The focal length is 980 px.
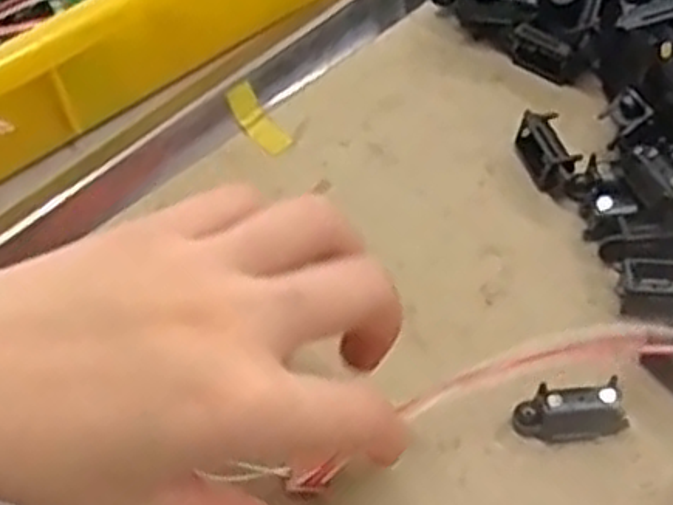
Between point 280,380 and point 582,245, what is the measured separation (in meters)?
0.162

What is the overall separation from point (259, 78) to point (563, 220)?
5.50 inches

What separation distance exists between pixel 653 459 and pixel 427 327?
0.294ft

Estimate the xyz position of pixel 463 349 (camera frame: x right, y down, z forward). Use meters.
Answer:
(0.045, 0.034, 0.343)

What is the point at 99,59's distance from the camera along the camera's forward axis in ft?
1.287

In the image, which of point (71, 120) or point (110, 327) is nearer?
point (110, 327)

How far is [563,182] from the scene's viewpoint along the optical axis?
1.233 ft

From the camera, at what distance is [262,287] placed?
25.6cm

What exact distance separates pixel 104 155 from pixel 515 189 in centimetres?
16.1

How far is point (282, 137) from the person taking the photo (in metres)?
0.412

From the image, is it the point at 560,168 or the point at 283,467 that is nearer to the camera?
the point at 283,467

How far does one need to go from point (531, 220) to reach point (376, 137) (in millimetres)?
75

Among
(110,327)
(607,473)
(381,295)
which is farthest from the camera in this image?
(607,473)

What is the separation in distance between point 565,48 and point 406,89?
68 mm

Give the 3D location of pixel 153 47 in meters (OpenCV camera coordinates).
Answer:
(-0.074, -0.082, 0.408)

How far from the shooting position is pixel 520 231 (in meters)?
0.373

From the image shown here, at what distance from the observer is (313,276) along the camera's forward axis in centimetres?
26.0

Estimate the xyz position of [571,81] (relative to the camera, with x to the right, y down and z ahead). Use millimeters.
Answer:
(99, -71, 415)

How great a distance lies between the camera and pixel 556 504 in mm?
309

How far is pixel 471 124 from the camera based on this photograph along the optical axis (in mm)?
408

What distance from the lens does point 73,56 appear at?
379mm

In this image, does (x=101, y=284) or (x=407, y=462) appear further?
(x=407, y=462)

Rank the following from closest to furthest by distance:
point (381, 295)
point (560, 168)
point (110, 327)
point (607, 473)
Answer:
1. point (110, 327)
2. point (381, 295)
3. point (607, 473)
4. point (560, 168)
